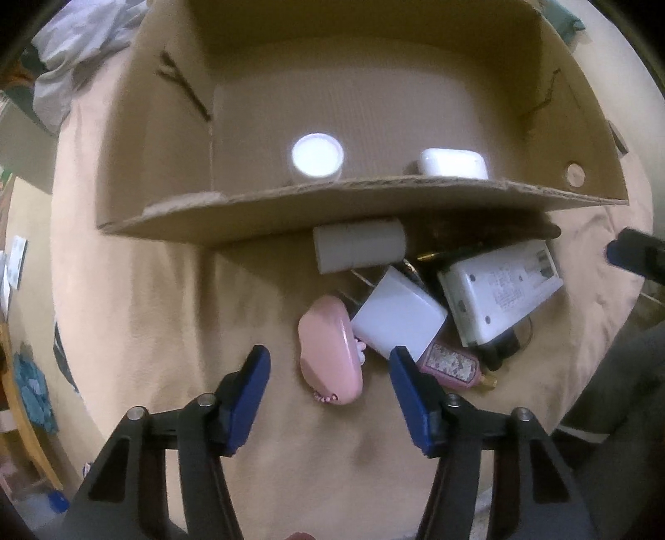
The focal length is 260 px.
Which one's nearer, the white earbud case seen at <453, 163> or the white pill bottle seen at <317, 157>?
white pill bottle
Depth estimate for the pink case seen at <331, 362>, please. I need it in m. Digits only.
0.117
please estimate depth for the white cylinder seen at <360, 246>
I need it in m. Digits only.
0.126
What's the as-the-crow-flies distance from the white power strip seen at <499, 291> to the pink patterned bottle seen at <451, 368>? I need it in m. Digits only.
0.053
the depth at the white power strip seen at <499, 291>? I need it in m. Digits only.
0.109
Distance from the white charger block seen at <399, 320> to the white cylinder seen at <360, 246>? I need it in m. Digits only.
0.041
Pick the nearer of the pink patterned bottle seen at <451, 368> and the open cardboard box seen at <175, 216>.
open cardboard box
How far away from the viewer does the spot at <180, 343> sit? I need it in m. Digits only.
0.128
